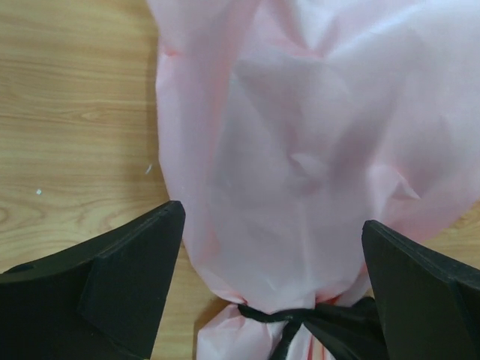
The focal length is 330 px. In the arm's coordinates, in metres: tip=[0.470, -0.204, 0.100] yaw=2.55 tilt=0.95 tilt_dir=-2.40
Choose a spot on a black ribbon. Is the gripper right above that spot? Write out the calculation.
Black ribbon: at (343, 326)
Where the gripper would land: (230, 213)
Gap right in the image ≈ 0.061 m
Gap up in the image ≈ -0.066 m
Image right, in the arm's axes = (cos(yaw), sin(yaw)) = (cos(2.55), sin(2.55)) = (-0.830, 0.558)
Image up, in the arm's axes = (-sin(yaw), cos(yaw)) = (-0.558, -0.830)
Move = gap right × image right + gap up × image up = 0.061 × (-0.830, 0.558) + (-0.066) × (-0.558, -0.830) = (-0.014, 0.089) m
Target = tip + move = (0.470, -0.204) + (-0.014, 0.089) = (0.456, -0.115) m
Length of the move = √((-0.014)² + 0.089²) = 0.090 m
Lined up (within 0.02 m)? 0.090 ≥ 0.02, so no
